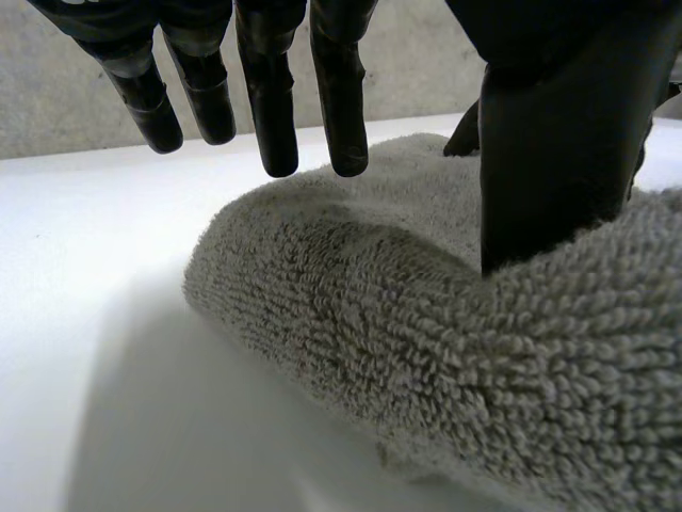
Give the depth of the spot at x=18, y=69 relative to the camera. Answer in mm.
Approximately 547 millimeters
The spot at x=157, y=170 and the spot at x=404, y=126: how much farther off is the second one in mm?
Approximately 232 millimeters
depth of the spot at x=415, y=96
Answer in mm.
Approximately 782 millimeters
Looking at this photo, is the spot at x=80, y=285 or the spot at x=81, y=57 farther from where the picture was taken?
The spot at x=81, y=57
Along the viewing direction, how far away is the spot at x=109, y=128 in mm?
Approximately 612 millimeters
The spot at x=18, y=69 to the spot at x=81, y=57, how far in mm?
Approximately 77 millimeters
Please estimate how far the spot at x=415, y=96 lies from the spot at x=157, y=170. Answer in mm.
Approximately 497 millimeters
